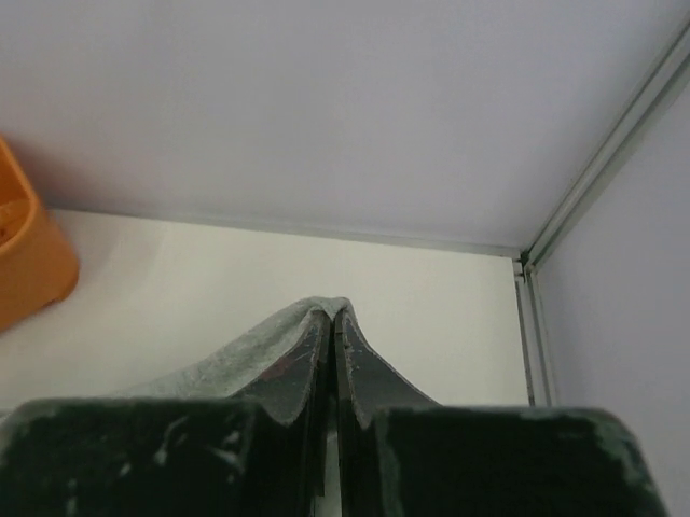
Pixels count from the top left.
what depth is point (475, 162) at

Estimated at 61.7 centimeters.

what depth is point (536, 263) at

Estimated at 75.6 centimeters.

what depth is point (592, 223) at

Estimated at 61.9 centimeters.

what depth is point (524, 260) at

Estimated at 76.3 centimeters.

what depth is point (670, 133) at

Estimated at 48.0 centimeters.

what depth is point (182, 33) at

Estimated at 49.3 centimeters.

